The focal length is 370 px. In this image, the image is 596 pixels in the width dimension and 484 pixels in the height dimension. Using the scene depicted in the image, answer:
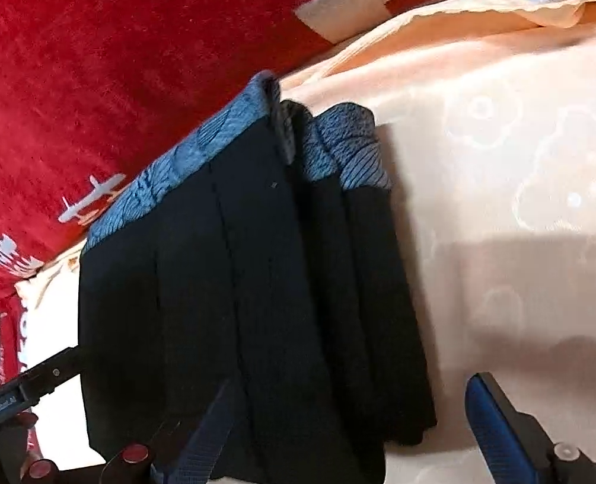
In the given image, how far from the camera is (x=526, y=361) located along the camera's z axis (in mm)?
135

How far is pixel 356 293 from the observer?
157mm

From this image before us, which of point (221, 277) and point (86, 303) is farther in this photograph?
point (86, 303)

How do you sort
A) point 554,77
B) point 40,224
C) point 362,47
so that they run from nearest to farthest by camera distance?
point 554,77 → point 362,47 → point 40,224

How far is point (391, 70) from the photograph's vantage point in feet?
0.638

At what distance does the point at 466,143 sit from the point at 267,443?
6.98 inches

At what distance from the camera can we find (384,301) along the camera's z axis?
157mm

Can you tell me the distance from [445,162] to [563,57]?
96 millimetres

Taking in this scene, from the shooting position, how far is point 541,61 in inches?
5.83

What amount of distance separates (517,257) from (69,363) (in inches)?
11.07

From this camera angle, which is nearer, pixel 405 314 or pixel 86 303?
pixel 405 314

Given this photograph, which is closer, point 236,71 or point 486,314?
point 486,314

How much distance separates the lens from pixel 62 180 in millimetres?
313

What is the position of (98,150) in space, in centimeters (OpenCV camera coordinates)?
(-17.6, -8.3, 27.9)

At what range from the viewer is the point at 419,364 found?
150mm

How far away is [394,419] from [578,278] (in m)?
0.108

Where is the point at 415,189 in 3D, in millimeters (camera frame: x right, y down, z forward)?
(61, -28, 184)

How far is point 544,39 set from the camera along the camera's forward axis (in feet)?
0.478

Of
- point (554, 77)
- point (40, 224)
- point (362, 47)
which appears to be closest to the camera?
point (554, 77)

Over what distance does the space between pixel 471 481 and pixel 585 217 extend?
0.463 ft

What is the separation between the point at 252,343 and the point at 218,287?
32 mm

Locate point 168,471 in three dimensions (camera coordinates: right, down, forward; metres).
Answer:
(-0.031, 0.049, 0.066)

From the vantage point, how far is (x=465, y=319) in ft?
0.514
